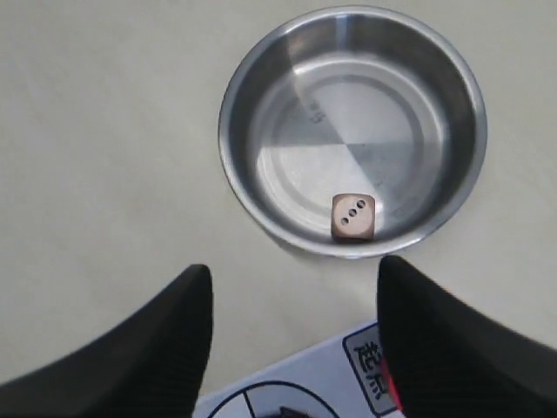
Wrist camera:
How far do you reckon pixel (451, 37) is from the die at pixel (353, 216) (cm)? 17.2 cm.
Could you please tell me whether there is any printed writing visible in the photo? Yes, there is.
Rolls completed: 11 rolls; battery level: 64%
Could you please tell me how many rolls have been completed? 11 rolls have been completed.
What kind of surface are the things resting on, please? They are resting on a plain, light beige surface.
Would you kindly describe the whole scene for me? A round, shiny metal bowl sits on a pale surface with a single light-brown die inside it, showing three dark dots on top. Below the bowl is part of a white board with black lines, a dark label bearing characters and a bit of red. Two dark gripper fingers reach in from the bottom of the view.
